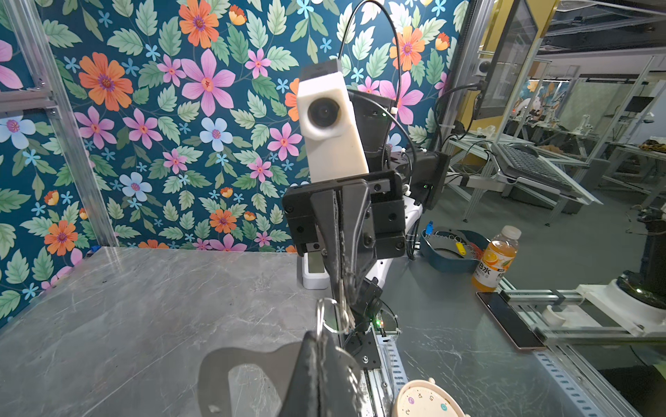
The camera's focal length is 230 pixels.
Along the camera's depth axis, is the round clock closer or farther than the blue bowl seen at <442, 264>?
closer

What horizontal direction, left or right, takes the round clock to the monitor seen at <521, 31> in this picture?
right

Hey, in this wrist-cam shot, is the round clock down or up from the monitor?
down

